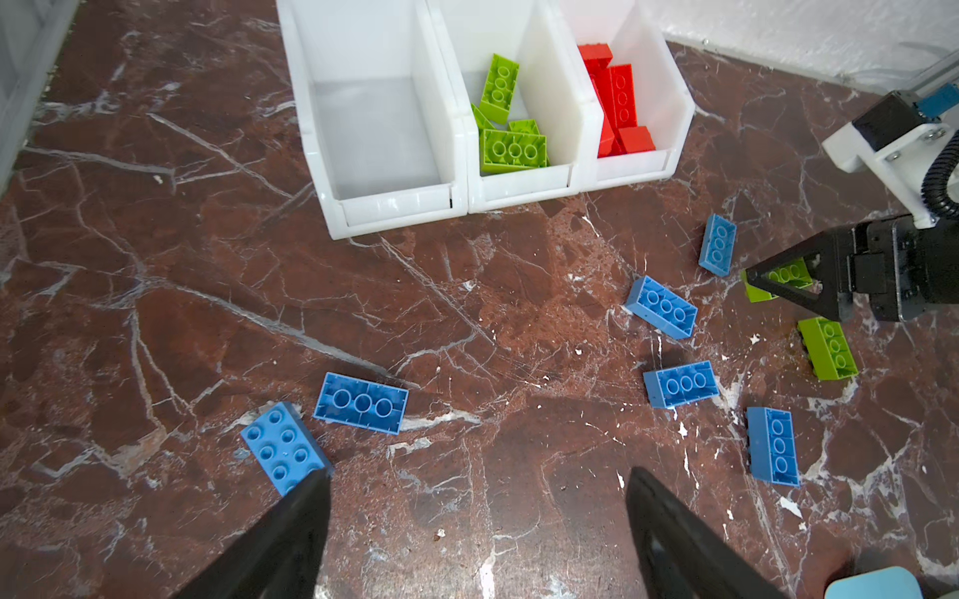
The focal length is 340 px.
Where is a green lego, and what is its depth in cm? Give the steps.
Pixel: (834, 365)
Edge pixels: (809, 355), (846, 341)
Size in pixels = √((846 - 809)² + (355 - 341)²) = 40 px
Physical size ≈ 4.6 cm
Depth = focal length · physical size / size in pixels = 340 · 4.6 / 40 = 39.1 cm
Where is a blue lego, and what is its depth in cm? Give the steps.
Pixel: (364, 404)
Edge pixels: (320, 394), (403, 414)
Size in pixels = √((403 - 320)² + (414 - 394)²) = 85 px
Physical size ≈ 6.5 cm
Depth = focal length · physical size / size in pixels = 340 · 6.5 / 85 = 26.0 cm
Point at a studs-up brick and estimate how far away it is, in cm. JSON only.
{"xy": [284, 448], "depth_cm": 24.4}
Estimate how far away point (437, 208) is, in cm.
29.9
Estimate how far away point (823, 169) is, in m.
0.476
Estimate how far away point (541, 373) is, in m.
0.317
